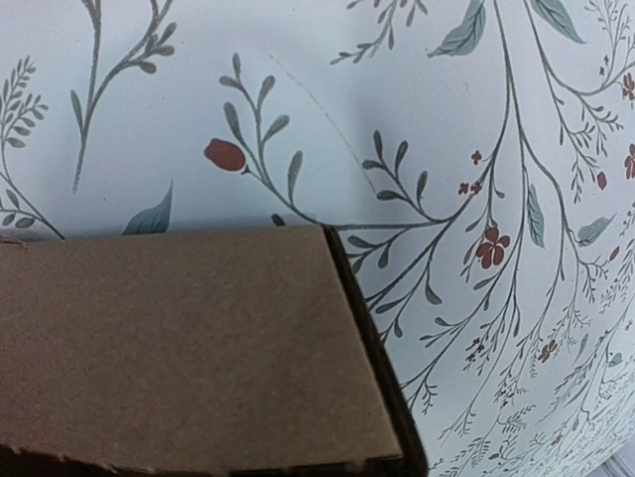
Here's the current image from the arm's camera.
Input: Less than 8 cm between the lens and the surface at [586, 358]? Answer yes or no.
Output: no
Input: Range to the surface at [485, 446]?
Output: Roughly 17.0 cm.
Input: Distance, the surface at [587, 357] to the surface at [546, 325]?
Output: That's roughly 7.8 cm.
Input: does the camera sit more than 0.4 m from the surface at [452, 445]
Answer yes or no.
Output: no
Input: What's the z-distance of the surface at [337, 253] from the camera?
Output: About 7.7 cm from the camera.
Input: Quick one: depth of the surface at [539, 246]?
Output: 11.3 cm from the camera.
